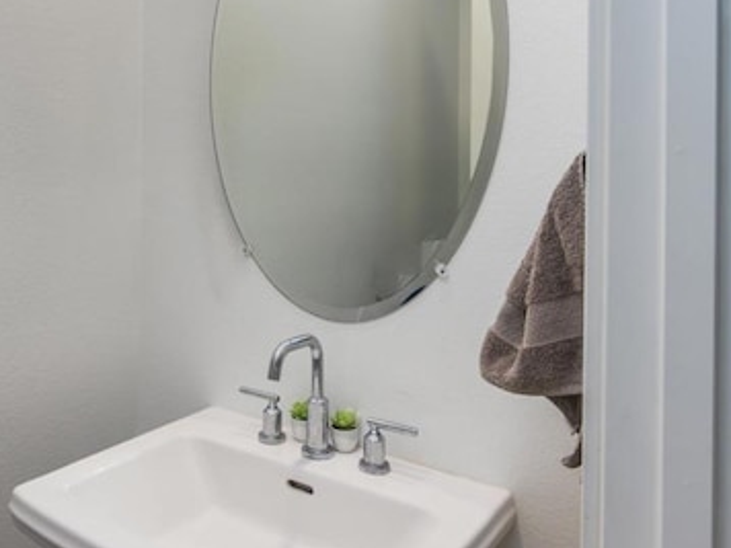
Q1. How long would the chrome faucet at x=317, y=393 be if I held it up to a ruler in metres?
A1. 0.20 meters.

